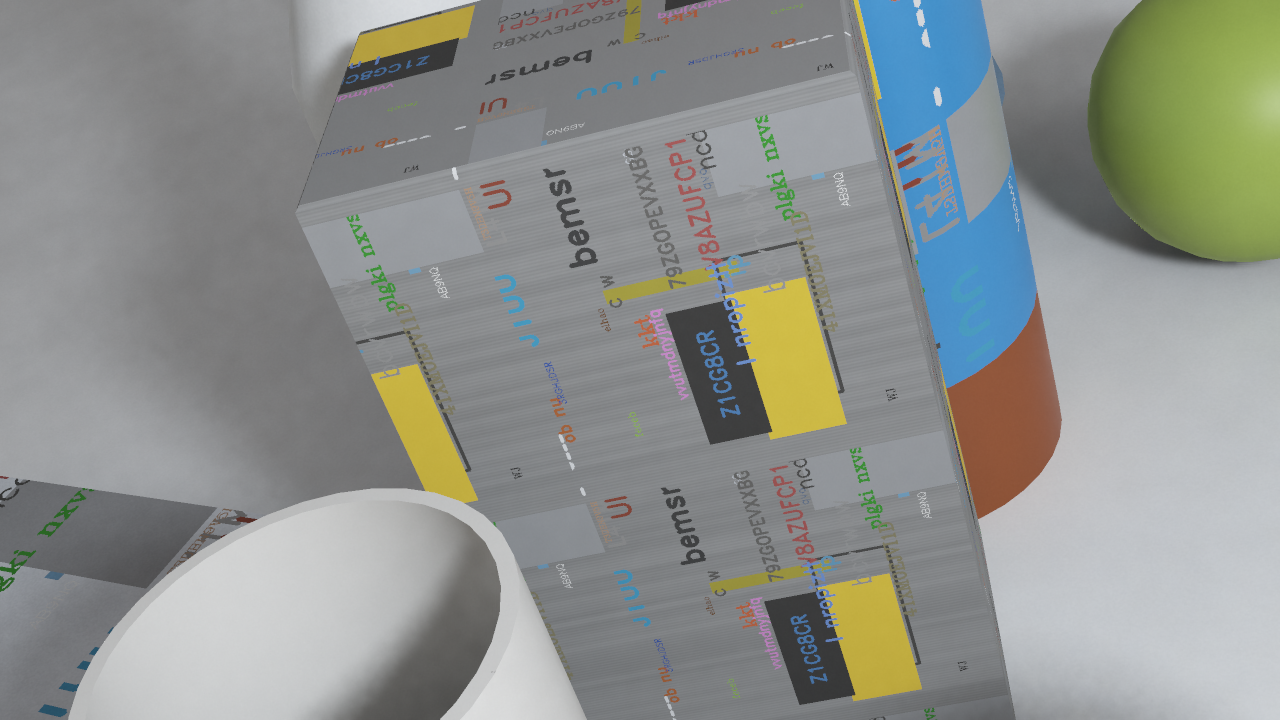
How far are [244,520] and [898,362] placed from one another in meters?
0.240

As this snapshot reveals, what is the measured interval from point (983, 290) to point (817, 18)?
116 mm

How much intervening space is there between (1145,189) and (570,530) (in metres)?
0.194

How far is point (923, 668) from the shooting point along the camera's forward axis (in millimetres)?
350

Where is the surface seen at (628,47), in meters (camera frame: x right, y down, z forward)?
(-0.002, -0.053, 0.305)

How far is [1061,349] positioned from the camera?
462 mm

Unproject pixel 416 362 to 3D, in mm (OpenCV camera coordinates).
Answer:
(-39, 0, 310)

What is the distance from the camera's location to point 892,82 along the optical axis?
35.6cm

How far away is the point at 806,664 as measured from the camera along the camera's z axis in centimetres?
35.1

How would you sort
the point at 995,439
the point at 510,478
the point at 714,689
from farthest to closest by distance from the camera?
1. the point at 995,439
2. the point at 714,689
3. the point at 510,478

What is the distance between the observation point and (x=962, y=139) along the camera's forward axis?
37.3 centimetres

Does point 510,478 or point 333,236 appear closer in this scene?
point 333,236

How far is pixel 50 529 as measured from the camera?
512 mm

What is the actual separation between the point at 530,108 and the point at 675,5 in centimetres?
3.6

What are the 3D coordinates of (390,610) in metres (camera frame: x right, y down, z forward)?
(-0.045, 0.045, 0.319)

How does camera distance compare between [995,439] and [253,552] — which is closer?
[253,552]

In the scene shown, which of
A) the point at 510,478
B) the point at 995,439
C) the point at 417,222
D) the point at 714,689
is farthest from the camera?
the point at 995,439

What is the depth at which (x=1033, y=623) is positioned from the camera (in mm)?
390

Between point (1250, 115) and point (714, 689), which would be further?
point (1250, 115)

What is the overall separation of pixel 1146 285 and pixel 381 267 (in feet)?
0.817

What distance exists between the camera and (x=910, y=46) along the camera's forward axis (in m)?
0.355

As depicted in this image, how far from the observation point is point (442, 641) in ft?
1.054

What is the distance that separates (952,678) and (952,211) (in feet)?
0.320
